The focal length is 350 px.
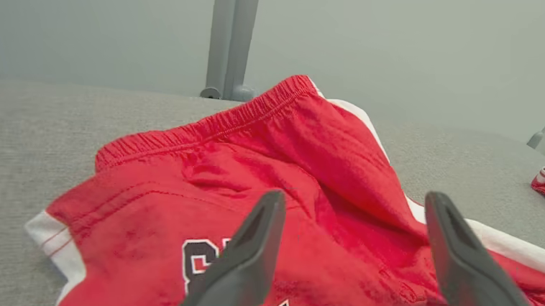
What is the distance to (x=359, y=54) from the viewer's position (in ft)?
2.40

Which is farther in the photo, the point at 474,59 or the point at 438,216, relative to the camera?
the point at 474,59

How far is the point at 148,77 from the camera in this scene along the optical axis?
673 millimetres

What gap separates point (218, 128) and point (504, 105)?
894 mm

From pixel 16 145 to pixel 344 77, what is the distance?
620mm

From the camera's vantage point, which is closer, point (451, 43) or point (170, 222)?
point (170, 222)

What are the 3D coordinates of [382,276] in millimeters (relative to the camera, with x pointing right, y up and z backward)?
(61, -70, -185)

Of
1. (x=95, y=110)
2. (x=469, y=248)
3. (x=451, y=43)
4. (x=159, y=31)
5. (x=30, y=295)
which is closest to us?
(x=469, y=248)

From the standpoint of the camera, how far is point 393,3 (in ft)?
2.19

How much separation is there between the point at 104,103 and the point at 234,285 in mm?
267

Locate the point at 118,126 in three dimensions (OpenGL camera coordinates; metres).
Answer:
(-0.110, 0.019, -0.284)

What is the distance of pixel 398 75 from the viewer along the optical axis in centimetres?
77.1

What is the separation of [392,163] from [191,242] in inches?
9.13

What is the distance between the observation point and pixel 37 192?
0.22m

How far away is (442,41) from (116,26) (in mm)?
615

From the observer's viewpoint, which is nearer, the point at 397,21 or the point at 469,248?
the point at 469,248

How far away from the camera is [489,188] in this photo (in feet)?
1.11

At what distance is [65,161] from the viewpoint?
241 millimetres

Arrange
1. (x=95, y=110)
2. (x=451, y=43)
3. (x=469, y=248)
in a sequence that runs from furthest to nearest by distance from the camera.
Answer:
(x=451, y=43)
(x=95, y=110)
(x=469, y=248)

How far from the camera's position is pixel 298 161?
23.6 centimetres

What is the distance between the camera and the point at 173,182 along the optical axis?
0.20 metres

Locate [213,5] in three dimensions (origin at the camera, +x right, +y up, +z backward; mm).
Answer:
(-91, 239, -621)

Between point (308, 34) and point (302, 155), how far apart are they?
50.8cm
